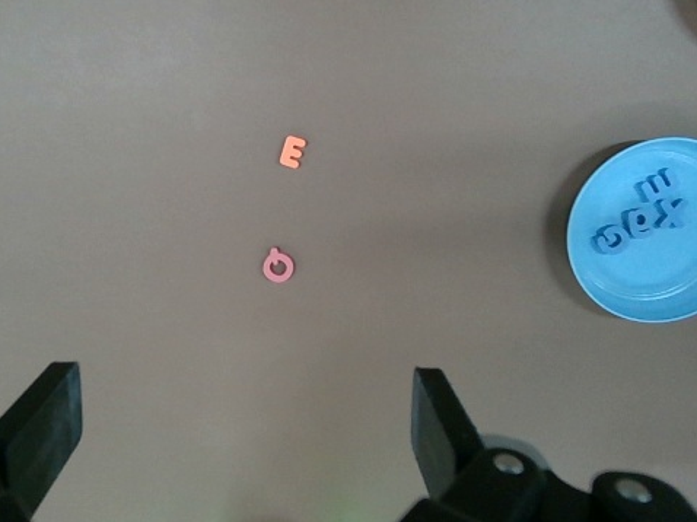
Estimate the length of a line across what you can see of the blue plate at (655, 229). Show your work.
Physical size ≈ 19.5 cm
Edges: (656, 140), (656, 321)
Size in the image = 321 − 140 = 181 px
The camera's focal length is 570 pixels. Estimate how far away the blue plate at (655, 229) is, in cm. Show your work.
Depth = focal length × physical size ÷ size in the image = 570 × 19.5 ÷ 181 = 61.4 cm
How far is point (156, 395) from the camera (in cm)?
65.1
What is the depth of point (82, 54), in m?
0.591
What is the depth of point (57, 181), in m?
0.613
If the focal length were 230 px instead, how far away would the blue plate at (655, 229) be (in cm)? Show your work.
Depth = focal length × physical size ÷ size in the image = 230 × 19.5 ÷ 181 = 24.8 cm
